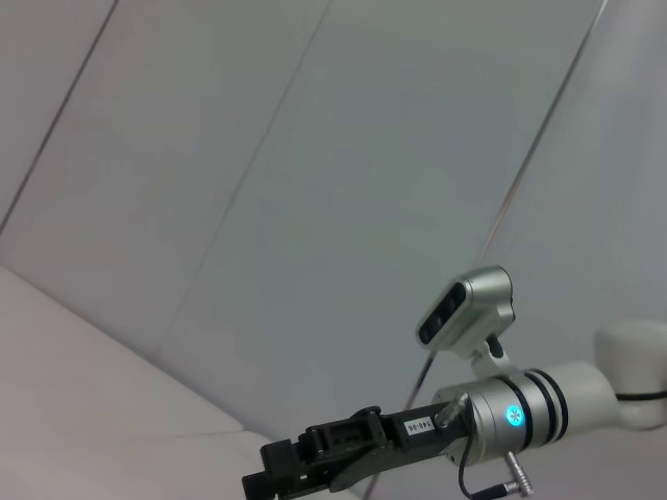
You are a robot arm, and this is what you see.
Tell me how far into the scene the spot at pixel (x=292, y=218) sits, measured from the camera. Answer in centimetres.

94

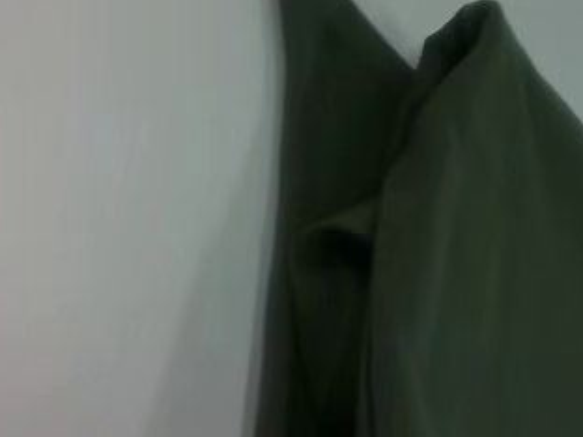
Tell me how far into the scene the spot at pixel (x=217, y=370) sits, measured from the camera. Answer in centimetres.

23

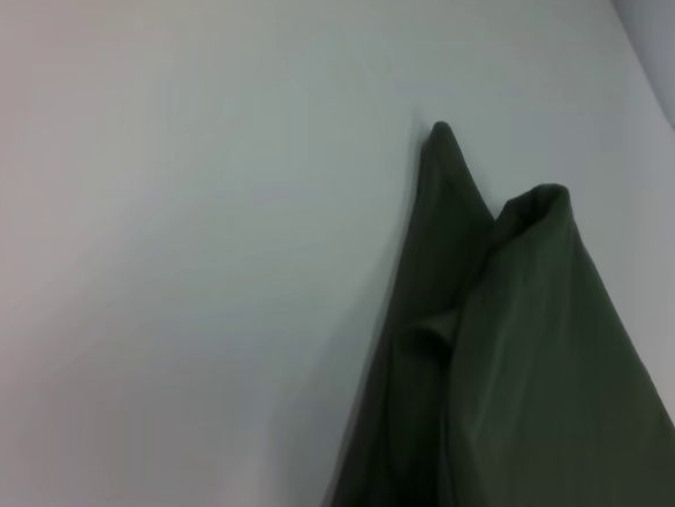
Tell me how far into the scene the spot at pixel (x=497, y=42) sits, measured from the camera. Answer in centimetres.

45

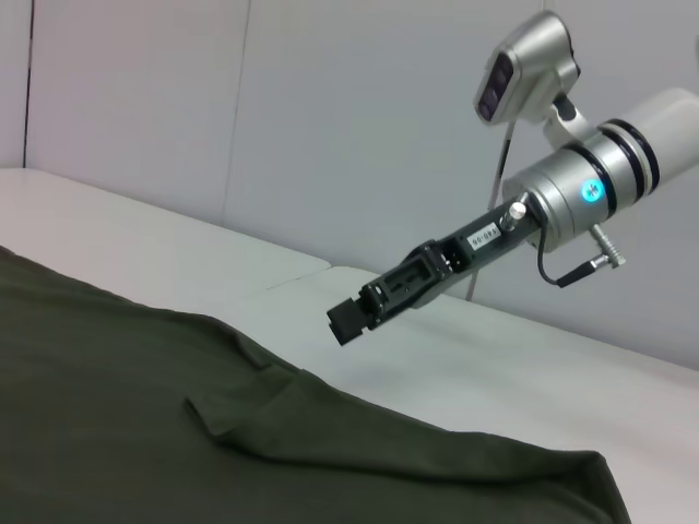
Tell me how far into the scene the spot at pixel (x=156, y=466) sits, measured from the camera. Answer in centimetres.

38

